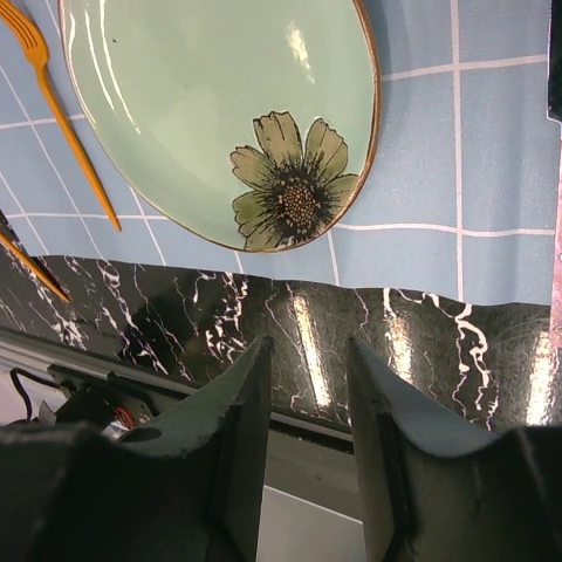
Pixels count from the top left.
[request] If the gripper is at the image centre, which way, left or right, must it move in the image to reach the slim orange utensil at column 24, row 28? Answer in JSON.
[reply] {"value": "left"}
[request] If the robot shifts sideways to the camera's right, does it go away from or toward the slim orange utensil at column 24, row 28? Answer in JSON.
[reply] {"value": "away from"}
